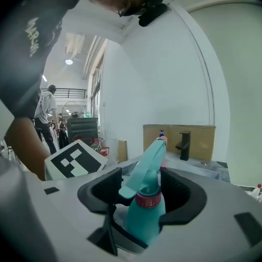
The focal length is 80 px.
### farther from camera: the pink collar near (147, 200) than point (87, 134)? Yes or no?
No

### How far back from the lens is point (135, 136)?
Close to 94.7 cm.

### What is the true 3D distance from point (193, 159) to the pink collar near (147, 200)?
Around 46.6 cm, point to point.

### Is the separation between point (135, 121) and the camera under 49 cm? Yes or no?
No

